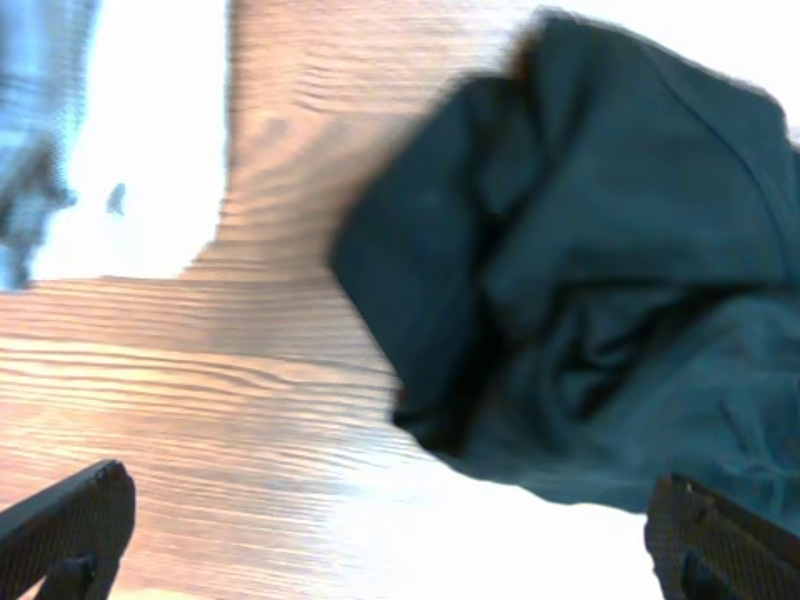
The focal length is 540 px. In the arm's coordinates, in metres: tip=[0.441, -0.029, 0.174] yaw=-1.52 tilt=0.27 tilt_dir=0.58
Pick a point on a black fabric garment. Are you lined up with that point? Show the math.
Black fabric garment: at (634, 284)
Where the gripper would land: (440, 292)
Gap right in the picture ≈ 0.087 m
Gap up in the picture ≈ 0.010 m
Picture right, in the arm's axes = (cos(yaw), sin(yaw)) = (cos(-1.52), sin(-1.52)) = (0.051, -0.999)
Picture up, in the arm's axes = (-sin(yaw), cos(yaw)) = (0.999, 0.051)
Move = gap right × picture right + gap up × picture up = 0.087 × (0.051, -0.999) + 0.010 × (0.999, 0.051) = (0.014, -0.086) m
Target = tip + move = (0.441, -0.029) + (0.014, -0.086) = (0.455, -0.115) m
Length of the move = √(0.014² + (-0.086)²) = 0.087 m
Lined up (within 0.02 m)? 0.087 ≥ 0.02, so no
